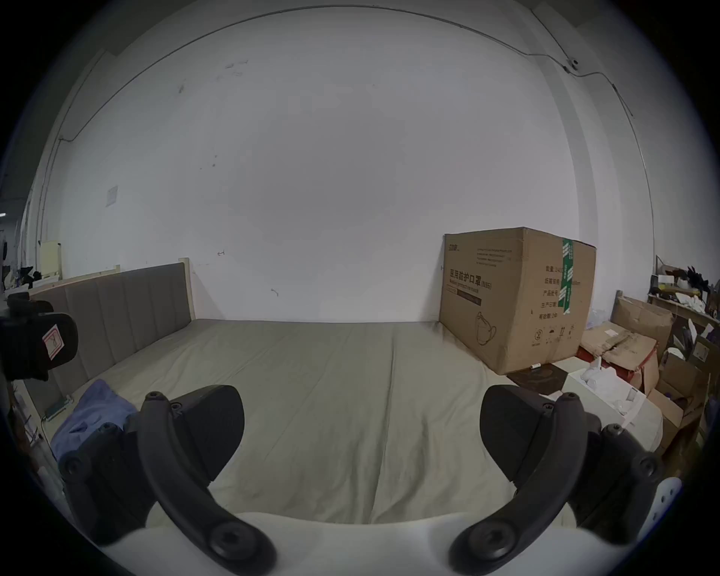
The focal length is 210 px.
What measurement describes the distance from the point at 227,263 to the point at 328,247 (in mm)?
581

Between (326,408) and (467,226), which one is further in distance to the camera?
(467,226)

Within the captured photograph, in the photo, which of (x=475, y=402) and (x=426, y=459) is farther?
(x=475, y=402)

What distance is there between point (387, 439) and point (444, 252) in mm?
928

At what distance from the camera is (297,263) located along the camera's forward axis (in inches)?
42.20

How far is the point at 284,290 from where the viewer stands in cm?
109.5

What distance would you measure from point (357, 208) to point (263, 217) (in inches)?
19.71

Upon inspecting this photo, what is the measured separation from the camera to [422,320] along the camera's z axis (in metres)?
1.147

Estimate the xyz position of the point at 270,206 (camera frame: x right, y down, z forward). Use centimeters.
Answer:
(-46.9, -42.9, 100.0)

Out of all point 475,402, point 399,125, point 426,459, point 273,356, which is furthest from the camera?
point 399,125

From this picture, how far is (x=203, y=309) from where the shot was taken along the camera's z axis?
1.081 meters

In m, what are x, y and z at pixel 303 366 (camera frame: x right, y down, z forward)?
(-0.198, 0.271, 0.696)

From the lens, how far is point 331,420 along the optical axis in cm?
44.9

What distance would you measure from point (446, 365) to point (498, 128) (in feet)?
4.579

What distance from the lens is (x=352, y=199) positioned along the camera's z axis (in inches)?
40.14

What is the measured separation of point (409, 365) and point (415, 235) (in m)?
0.659

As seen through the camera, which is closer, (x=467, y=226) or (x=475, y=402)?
(x=475, y=402)

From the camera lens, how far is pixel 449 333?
0.955m

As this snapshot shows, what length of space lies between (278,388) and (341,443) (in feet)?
0.901

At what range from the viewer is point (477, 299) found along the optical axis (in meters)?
0.754

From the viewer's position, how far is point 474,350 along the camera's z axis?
75.0 centimetres

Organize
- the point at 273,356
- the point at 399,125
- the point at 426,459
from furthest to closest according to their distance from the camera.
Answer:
the point at 399,125 → the point at 273,356 → the point at 426,459

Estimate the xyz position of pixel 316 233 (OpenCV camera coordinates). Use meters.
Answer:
(-0.220, -0.282, 1.048)
